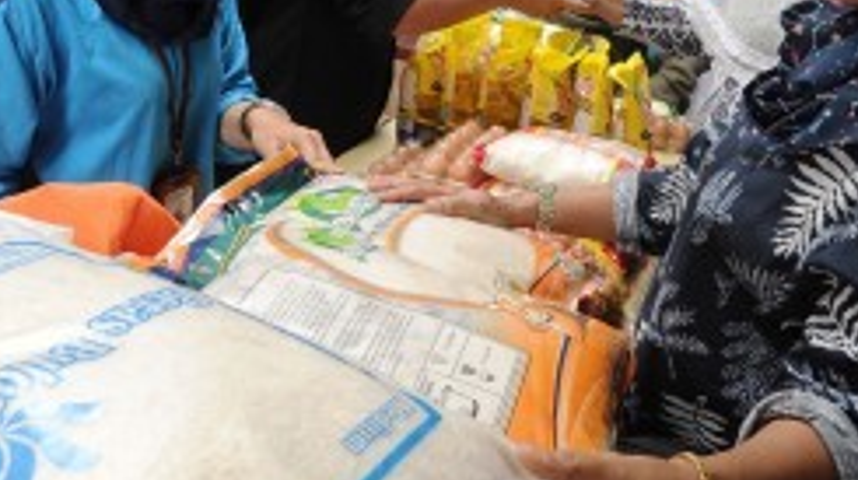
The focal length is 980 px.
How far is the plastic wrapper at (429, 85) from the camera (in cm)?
258.2
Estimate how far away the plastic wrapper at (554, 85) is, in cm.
243.2
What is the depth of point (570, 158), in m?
1.97
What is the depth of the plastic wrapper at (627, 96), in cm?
243.4
